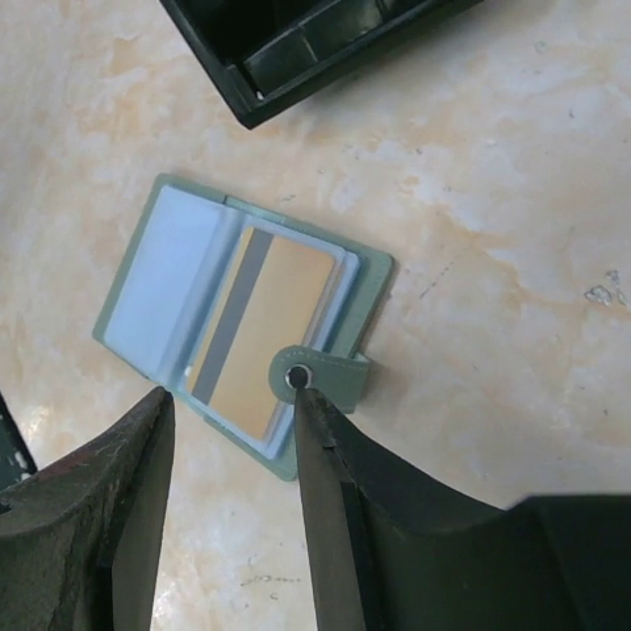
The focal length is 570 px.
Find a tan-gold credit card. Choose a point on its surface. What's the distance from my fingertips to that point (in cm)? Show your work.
Where the fingertips would meet: at (236, 397), depth ≈ 14.9 cm
Tan-gold credit card: at (280, 275), depth ≈ 25.1 cm
Ahead = object depth − fingertip depth = 25.1 − 14.9 = 10.2 cm
Right of the fingertips ≈ 1.7 cm
Down from the fingertips ≈ -4.0 cm
Straight-line distance = √(ahead² + right² + down²) = √(10.2² + 1.7² + (-4.0)²) = 11.1 cm
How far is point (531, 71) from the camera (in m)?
0.207
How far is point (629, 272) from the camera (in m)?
0.178
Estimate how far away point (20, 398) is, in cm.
39.0
